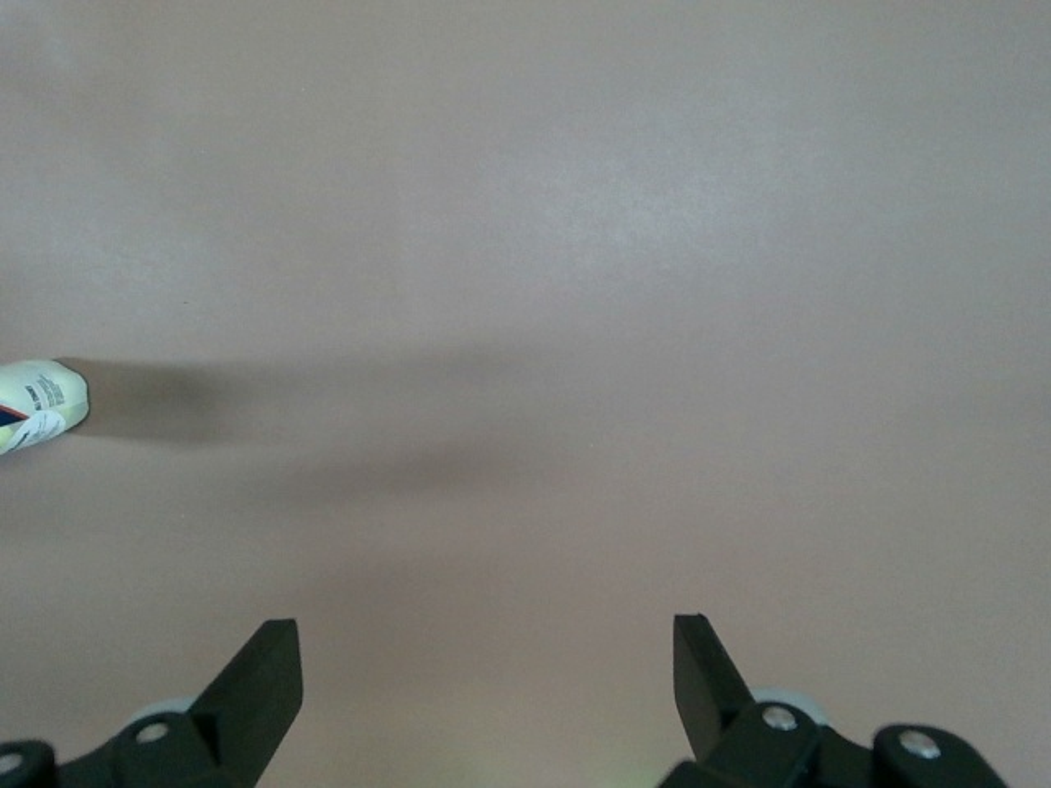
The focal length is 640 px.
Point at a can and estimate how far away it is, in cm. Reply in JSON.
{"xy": [36, 404], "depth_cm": 54.0}
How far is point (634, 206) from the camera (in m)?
0.566
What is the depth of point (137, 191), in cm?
56.7
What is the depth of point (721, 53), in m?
0.540
